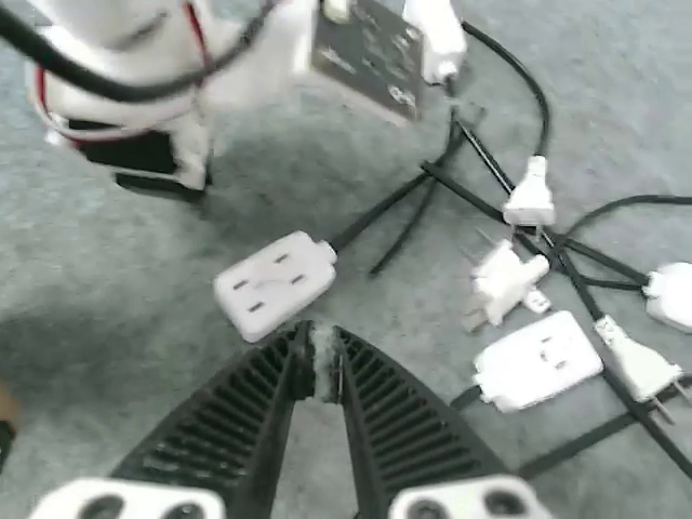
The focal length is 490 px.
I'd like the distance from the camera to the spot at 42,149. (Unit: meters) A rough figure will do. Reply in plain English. About 0.26 m.
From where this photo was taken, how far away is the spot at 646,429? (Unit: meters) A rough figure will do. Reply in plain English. The depth is 0.23 m.
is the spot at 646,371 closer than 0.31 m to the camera yep
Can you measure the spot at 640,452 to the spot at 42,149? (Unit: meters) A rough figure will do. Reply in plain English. It's about 0.33 m.
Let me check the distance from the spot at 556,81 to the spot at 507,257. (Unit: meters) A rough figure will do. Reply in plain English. About 0.14 m apart.
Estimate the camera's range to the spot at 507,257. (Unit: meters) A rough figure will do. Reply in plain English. 0.25 m.
